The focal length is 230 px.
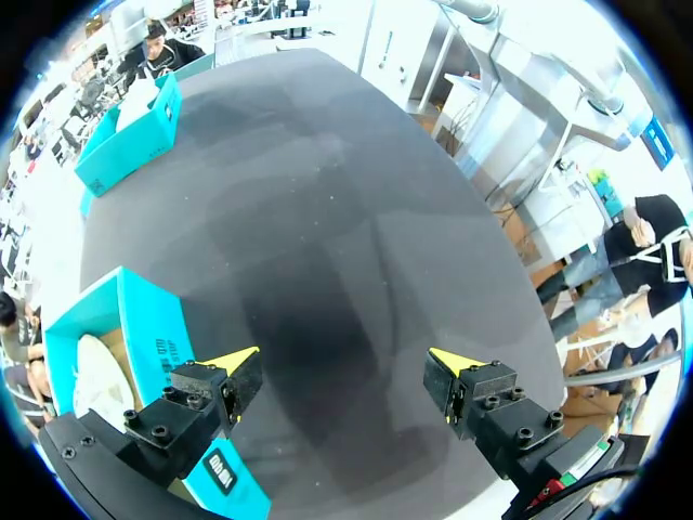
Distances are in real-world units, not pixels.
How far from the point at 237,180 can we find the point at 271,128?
177 mm

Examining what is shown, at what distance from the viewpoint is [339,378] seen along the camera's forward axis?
0.289 m

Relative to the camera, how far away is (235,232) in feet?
1.142

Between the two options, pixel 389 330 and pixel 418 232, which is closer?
pixel 389 330

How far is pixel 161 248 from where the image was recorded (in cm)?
31.9

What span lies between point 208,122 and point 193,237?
375 millimetres

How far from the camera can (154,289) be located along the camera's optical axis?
0.229m

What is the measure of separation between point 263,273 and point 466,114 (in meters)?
1.318

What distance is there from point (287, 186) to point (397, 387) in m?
0.381

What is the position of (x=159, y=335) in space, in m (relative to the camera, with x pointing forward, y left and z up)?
(0.202, 0.226, -0.085)

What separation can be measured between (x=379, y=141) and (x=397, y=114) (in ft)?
0.558

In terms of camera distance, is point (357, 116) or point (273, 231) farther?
point (357, 116)

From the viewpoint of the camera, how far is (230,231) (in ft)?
1.141

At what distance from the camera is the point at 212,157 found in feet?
1.329

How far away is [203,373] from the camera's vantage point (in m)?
0.066

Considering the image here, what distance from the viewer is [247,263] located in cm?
33.2

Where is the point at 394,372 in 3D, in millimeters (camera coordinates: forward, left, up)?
(300, -72, -154)

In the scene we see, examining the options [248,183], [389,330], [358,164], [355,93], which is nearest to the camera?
[389,330]

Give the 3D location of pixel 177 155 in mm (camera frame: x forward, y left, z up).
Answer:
(402, 411, 269)

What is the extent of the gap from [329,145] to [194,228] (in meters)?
0.321

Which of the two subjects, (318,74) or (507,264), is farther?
(318,74)

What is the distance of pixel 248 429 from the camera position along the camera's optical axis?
9.52 inches

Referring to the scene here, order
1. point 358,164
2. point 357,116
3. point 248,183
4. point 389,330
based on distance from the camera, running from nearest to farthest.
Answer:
point 389,330
point 248,183
point 358,164
point 357,116
